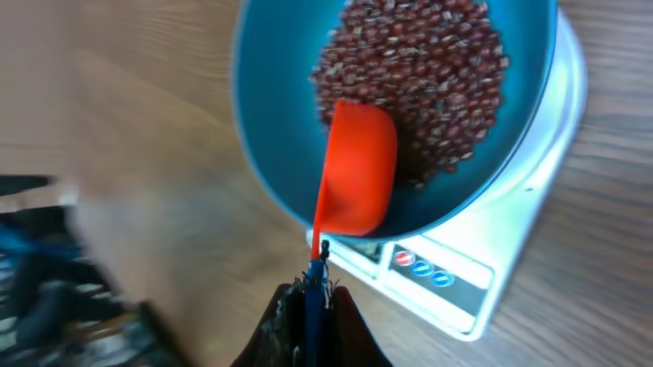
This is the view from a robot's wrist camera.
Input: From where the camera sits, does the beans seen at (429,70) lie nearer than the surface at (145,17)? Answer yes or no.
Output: yes
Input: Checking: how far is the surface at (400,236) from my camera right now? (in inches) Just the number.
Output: 5.9
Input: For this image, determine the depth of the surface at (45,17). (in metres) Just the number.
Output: 0.635
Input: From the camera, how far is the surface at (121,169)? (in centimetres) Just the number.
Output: 58.4
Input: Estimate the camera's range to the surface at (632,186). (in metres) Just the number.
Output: 0.173
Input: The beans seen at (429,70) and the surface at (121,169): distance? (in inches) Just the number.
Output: 22.8
